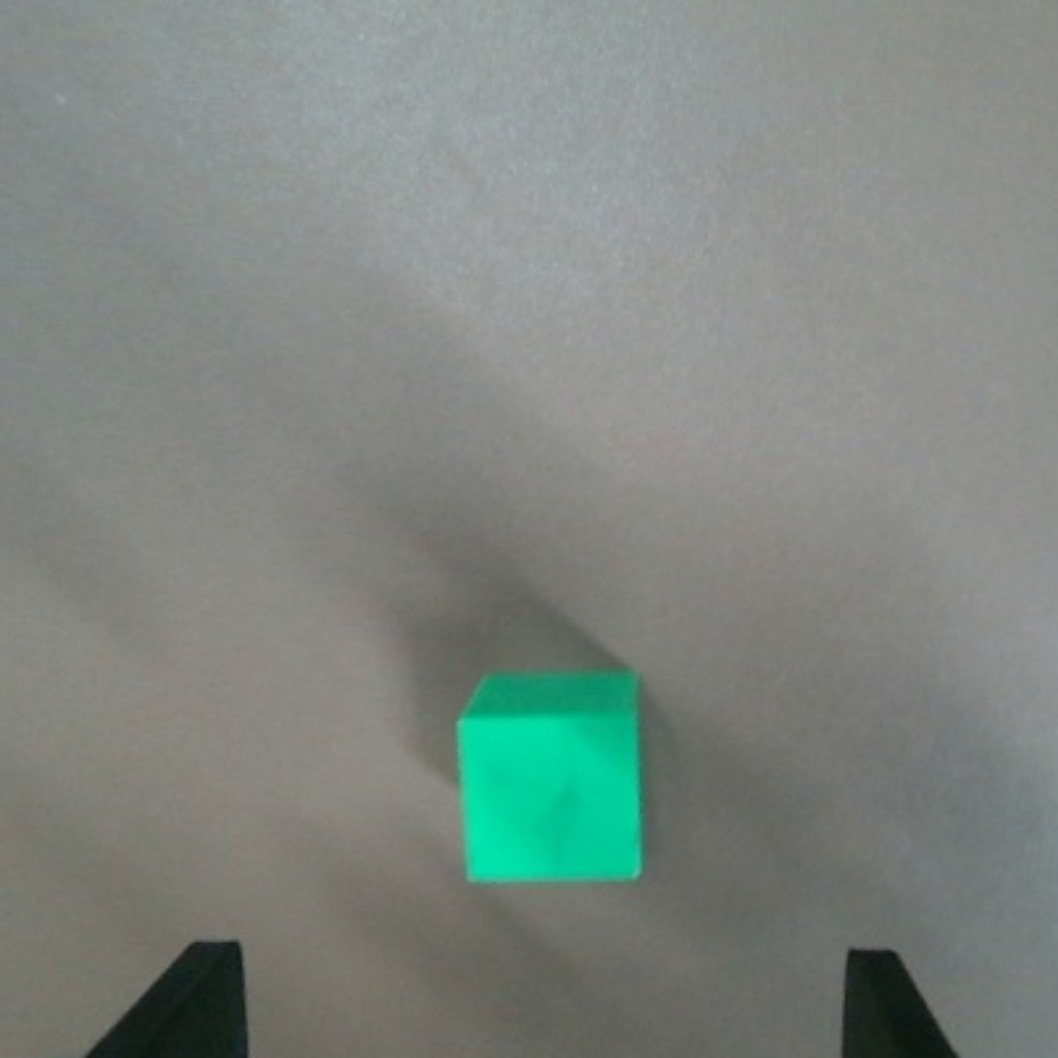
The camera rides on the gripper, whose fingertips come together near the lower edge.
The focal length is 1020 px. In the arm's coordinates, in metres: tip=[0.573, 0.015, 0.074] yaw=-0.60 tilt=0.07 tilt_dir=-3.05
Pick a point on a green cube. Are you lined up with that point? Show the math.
Green cube: pixel (554, 782)
Where the gripper would land: (581, 861)
Offset right in the picture ≈ 0.000 m
Offset up in the picture ≈ 0.032 m
Picture right, in the arm's axes = (cos(yaw), sin(yaw)) = (cos(-0.60), sin(-0.60)) = (0.825, -0.565)
Picture up, in the arm's axes = (-sin(yaw), cos(yaw)) = (0.565, 0.825)
Move = offset right × picture right + offset up × picture up = 0.000 × (0.825, -0.565) + 0.032 × (0.565, 0.825) = (0.018, 0.026) m
New position = tip + move = (0.573, 0.015) + (0.018, 0.026) = (0.591, 0.041) m
Length of the move = √(0.018² + 0.026²) = 0.032 m
Lined up (within 0.02 m)? 0.032 ≥ 0.02, so no
